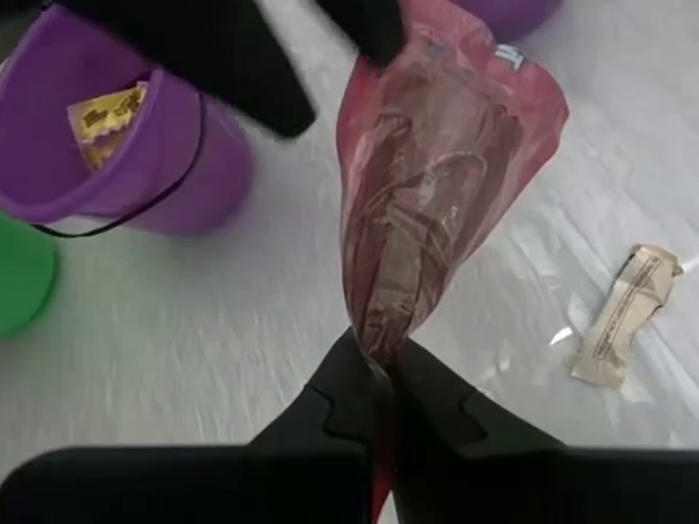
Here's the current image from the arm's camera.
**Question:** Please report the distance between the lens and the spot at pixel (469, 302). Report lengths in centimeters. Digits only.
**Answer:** 29.1

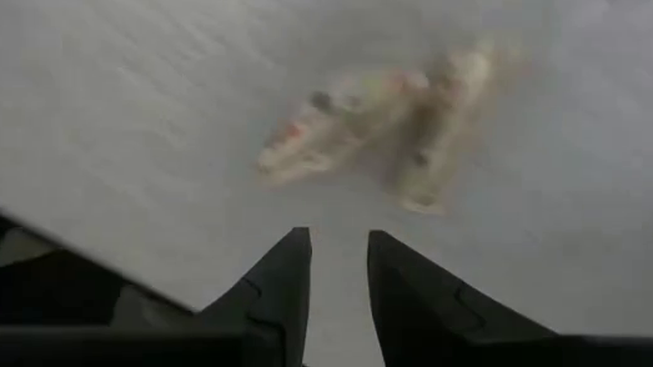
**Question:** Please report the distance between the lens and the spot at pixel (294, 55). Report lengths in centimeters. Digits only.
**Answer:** 15.1

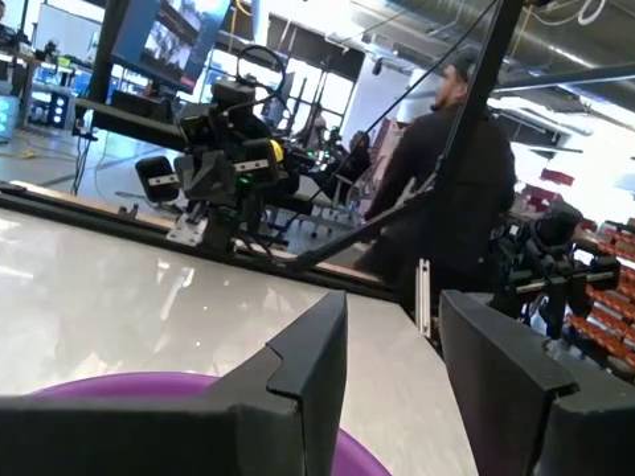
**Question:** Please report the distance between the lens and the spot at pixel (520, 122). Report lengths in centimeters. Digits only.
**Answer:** 494.5

